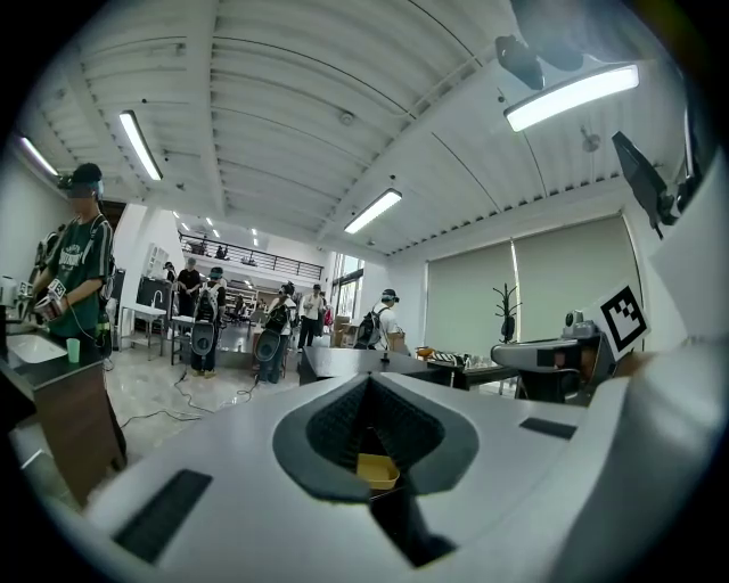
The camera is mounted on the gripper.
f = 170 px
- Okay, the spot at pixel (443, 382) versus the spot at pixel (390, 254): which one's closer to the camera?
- The spot at pixel (443, 382), by the look of it.
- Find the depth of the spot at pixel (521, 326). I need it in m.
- 1.87 m or so.
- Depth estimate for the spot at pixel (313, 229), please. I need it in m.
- The spot at pixel (313, 229) sits about 3.27 m away.
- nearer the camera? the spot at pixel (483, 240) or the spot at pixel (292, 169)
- The spot at pixel (292, 169), it seems.
